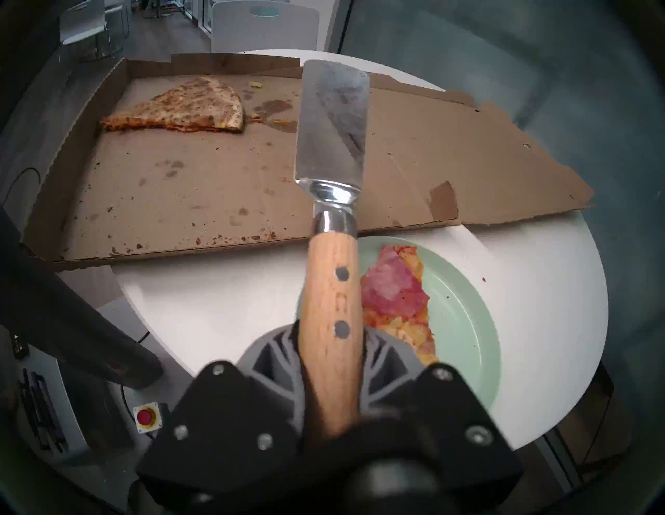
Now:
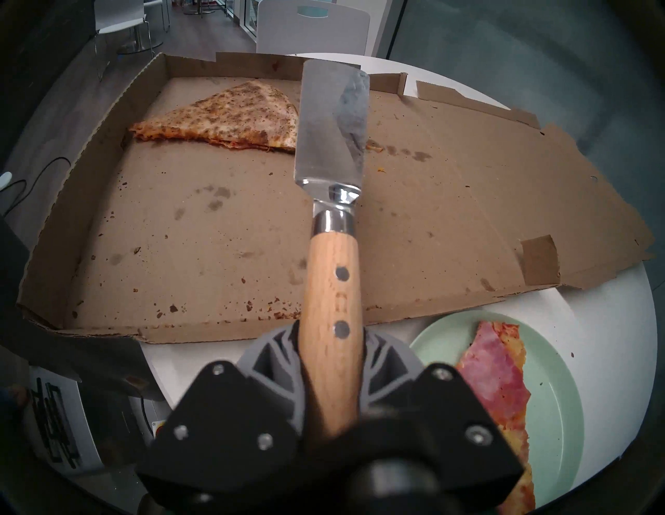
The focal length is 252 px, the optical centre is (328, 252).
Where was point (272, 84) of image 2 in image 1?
[220, 78]
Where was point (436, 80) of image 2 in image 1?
[372, 69]
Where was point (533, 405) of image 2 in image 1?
[438, 311]
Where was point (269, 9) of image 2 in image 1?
[222, 11]
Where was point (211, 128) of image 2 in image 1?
[167, 116]
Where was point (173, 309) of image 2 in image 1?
[138, 246]
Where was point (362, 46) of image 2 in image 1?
[314, 42]
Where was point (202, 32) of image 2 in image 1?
[161, 35]
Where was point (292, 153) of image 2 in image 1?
[236, 132]
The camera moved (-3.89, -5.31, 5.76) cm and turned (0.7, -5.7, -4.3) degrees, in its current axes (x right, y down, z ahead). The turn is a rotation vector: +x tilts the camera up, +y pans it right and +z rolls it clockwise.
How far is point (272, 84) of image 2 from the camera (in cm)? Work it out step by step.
In image 1: (220, 78)
Lens distortion: too large to triangulate
Depth ≈ 38.5 cm
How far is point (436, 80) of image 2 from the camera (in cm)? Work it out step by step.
In image 1: (372, 69)
Lens distortion: too large to triangulate
Depth ≈ 57.9 cm
